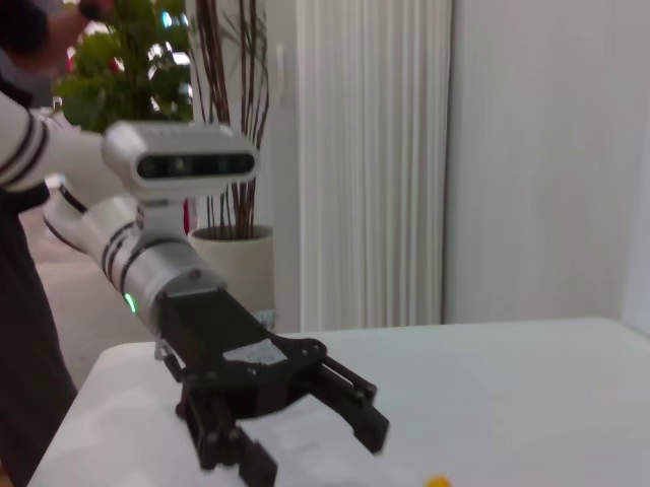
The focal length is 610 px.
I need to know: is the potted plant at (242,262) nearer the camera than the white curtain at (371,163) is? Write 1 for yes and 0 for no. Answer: 0
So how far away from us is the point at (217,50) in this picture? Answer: about 196 cm
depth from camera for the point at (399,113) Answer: about 156 cm
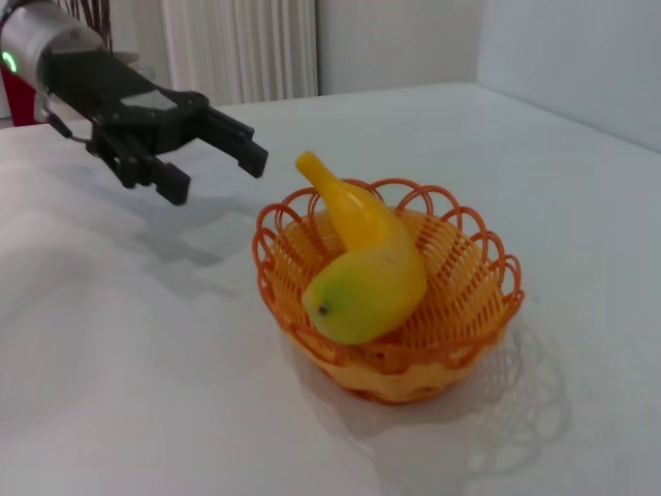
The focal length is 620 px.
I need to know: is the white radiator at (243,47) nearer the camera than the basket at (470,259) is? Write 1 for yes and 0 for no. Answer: 0
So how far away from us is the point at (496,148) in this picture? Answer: about 58 cm
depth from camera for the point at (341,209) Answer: about 30 cm
